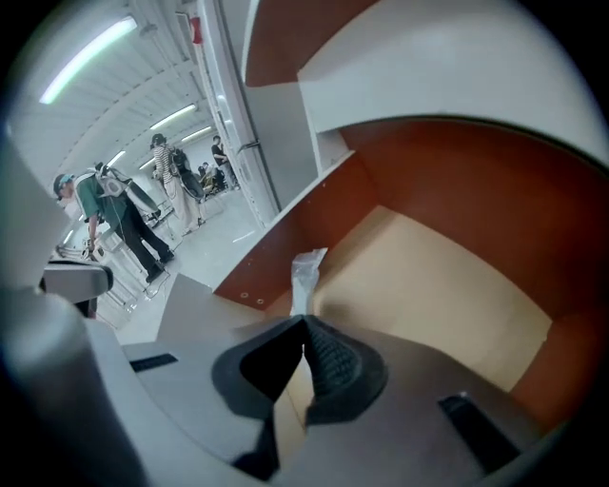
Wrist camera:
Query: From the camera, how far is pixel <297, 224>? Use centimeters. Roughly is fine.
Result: 17cm
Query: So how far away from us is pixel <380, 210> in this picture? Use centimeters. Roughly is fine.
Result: 20cm
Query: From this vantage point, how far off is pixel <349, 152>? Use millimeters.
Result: 156mm
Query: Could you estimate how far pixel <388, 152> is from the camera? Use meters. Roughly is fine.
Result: 0.12m
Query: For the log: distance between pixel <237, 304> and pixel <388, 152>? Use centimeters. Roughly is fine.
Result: 28cm
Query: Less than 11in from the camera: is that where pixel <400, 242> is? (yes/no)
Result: yes
